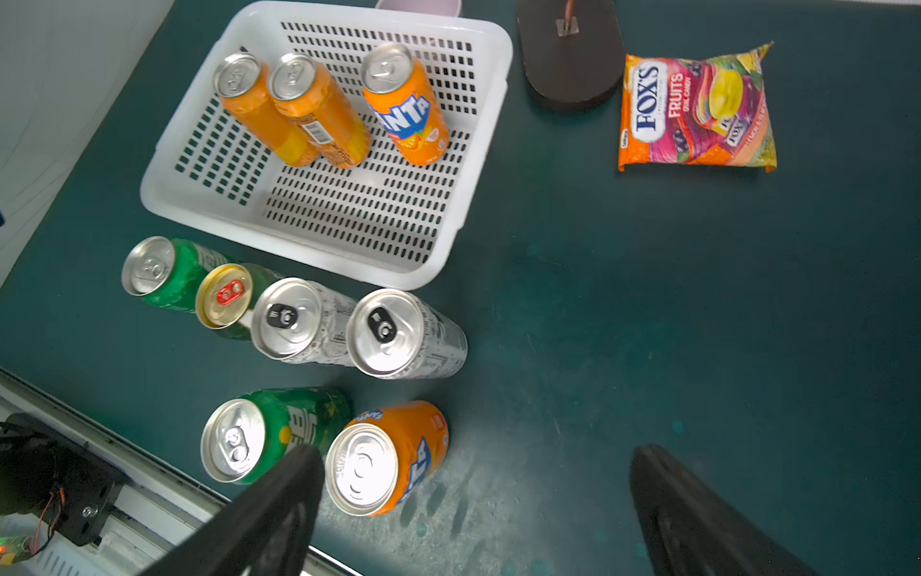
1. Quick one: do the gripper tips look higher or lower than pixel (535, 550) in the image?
higher
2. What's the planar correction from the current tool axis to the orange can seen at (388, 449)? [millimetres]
57 millimetres to the left, 109 millimetres down
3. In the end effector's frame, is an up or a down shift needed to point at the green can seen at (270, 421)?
down
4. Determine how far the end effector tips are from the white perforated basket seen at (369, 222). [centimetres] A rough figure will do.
about 36 centimetres
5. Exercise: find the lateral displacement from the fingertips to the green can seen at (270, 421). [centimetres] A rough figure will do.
15 centimetres to the left
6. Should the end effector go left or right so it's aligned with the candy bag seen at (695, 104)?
right
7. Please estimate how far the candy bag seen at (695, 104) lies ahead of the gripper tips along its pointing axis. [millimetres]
about 332 millimetres
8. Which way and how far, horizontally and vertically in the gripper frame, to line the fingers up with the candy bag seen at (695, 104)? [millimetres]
242 millimetres to the right, 92 millimetres up
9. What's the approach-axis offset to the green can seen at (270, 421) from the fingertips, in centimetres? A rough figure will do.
about 11 centimetres
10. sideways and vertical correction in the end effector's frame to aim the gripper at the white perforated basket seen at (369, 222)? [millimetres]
129 millimetres to the left, 32 millimetres down
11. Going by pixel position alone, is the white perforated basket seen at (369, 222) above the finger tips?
yes
